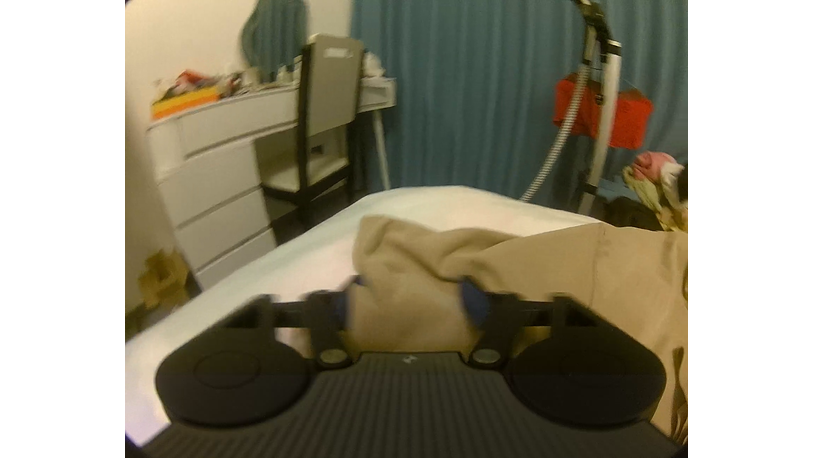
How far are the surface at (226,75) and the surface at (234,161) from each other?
49.4cm
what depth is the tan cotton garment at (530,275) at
11.6cm
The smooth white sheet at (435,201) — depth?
26.8cm
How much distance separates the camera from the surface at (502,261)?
12.2cm
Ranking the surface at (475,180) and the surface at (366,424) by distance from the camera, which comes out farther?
the surface at (475,180)
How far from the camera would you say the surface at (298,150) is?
77.2cm
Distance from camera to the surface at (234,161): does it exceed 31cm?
yes
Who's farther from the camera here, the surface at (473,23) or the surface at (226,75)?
the surface at (473,23)
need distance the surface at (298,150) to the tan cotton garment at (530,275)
82.0cm
